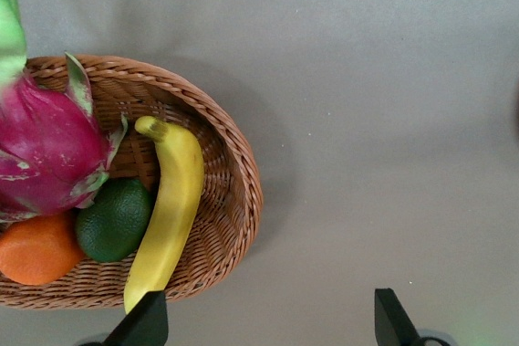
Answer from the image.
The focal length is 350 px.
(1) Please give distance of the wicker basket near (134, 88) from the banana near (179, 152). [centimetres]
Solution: About 7.1 cm
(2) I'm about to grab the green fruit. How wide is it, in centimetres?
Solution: About 5.6 cm
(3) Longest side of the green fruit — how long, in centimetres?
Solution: About 8.1 cm
